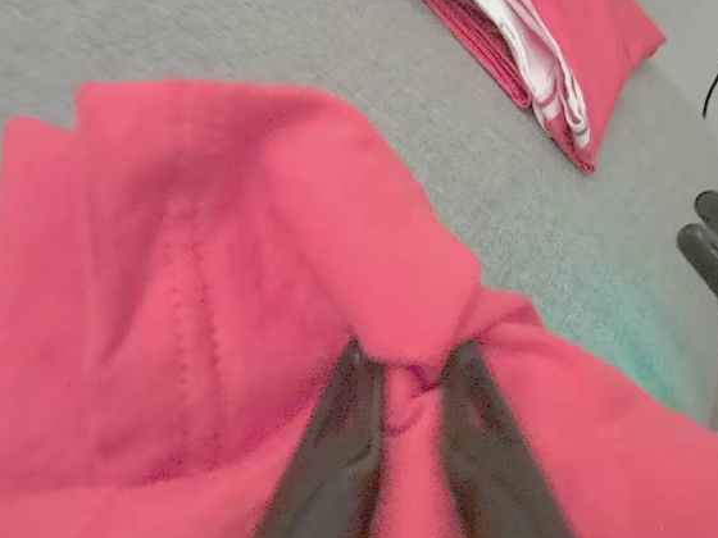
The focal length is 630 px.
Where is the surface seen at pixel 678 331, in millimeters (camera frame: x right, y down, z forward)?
(179, 35, 336)

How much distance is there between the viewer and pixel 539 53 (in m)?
0.34

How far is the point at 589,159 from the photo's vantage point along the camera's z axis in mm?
357

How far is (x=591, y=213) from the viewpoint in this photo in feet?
1.14

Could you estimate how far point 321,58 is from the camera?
299 mm

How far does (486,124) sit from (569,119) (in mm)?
46

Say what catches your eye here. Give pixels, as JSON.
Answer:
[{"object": "garment", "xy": [164, 299]}]

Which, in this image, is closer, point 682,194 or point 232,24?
point 232,24

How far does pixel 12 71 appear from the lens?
0.22 metres

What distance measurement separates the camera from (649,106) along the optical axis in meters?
0.45

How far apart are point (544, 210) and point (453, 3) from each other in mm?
132

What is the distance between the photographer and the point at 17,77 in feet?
0.73

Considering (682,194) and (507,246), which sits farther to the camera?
(682,194)

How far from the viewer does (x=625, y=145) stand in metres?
0.40

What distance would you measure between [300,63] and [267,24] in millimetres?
25

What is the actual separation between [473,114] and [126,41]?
0.17 metres

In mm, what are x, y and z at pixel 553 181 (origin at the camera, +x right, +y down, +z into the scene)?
(108, -49, 344)
